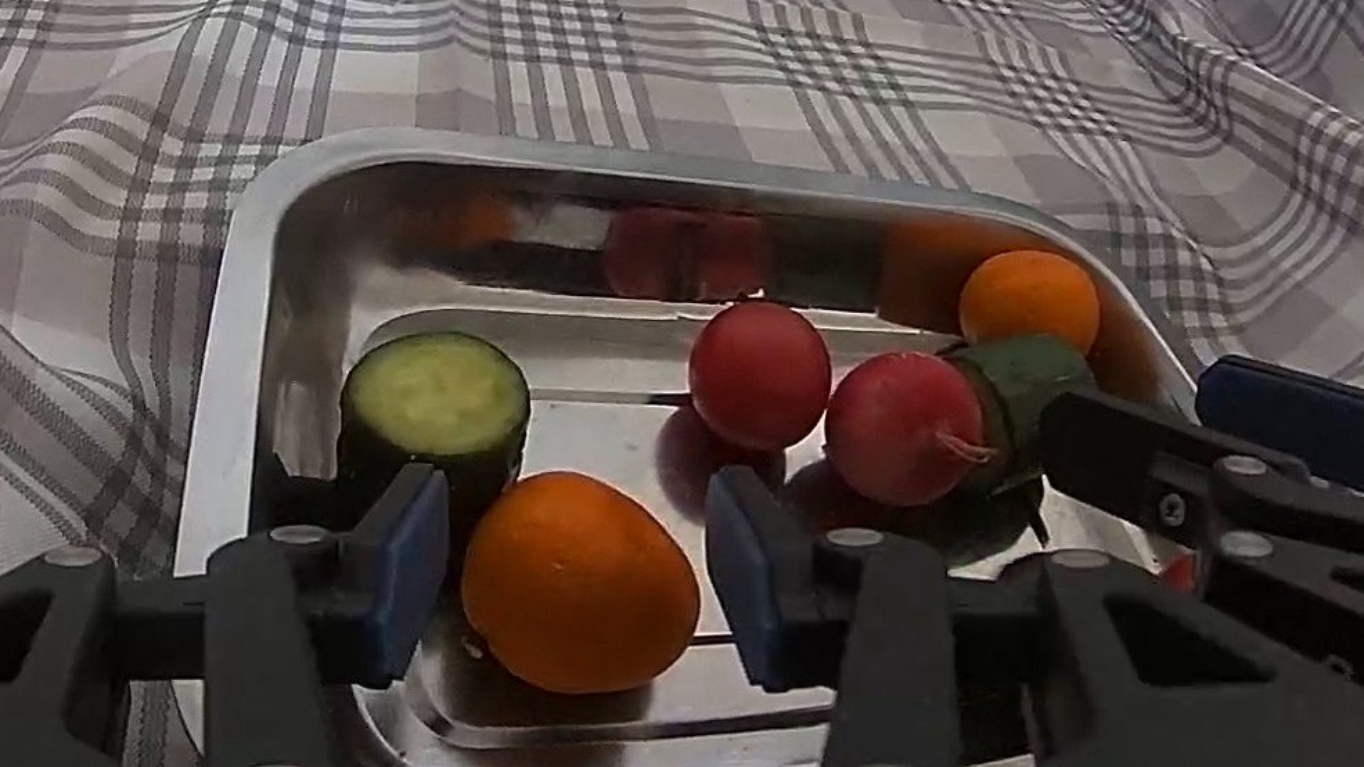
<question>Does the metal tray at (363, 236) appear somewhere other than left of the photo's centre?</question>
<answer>no</answer>
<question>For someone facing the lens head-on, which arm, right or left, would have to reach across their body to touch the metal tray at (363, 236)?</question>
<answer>left</answer>
